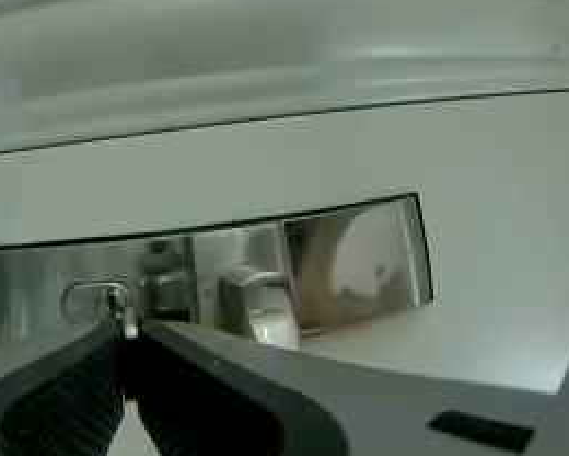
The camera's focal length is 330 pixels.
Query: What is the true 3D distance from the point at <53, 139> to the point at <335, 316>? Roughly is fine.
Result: About 19 centimetres.
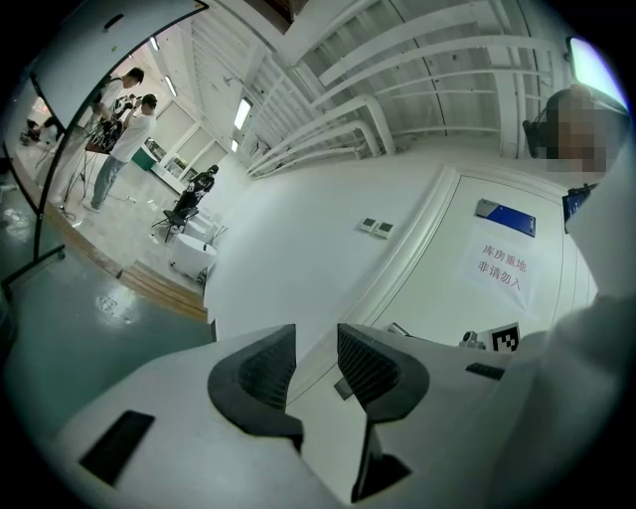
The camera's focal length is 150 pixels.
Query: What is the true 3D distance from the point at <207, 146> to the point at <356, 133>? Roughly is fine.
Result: About 624 centimetres.
